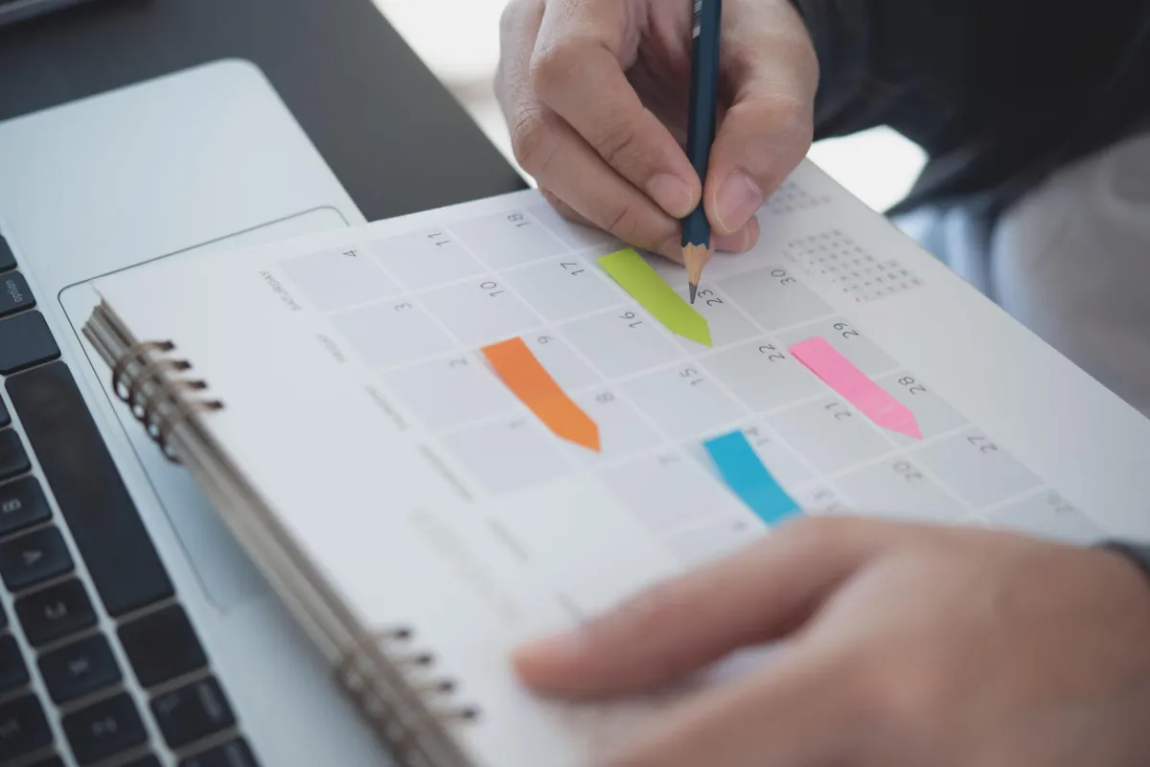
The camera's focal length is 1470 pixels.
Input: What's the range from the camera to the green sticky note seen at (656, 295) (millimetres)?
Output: 425
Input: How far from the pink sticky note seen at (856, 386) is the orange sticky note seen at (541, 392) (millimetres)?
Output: 86
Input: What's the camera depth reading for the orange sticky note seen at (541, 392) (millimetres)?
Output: 385
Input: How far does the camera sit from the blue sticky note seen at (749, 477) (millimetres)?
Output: 370
